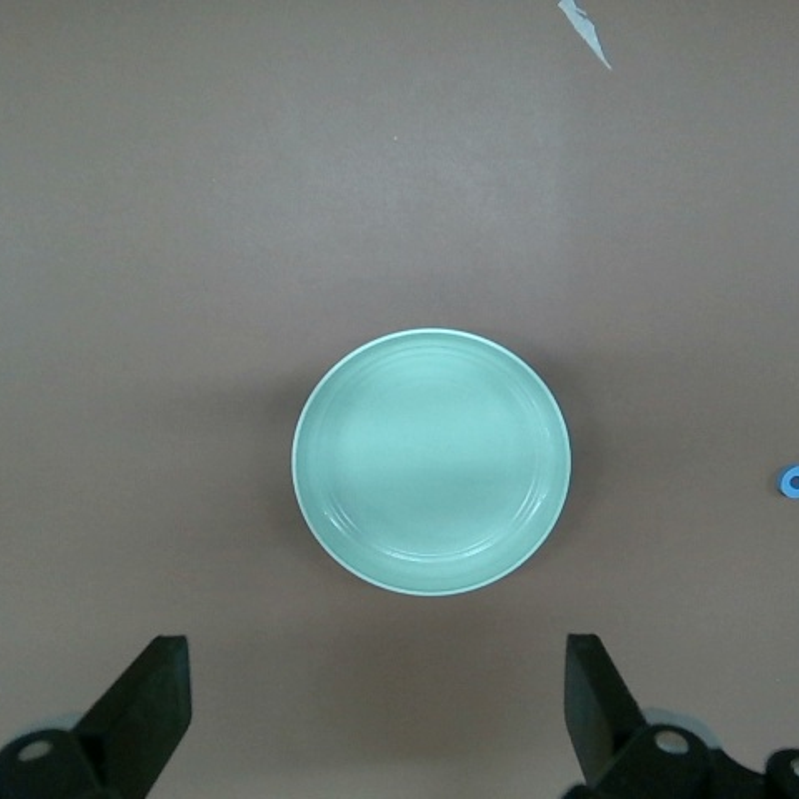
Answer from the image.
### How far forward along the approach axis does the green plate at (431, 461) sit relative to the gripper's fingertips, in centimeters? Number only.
31.5

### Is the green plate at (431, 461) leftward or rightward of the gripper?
right

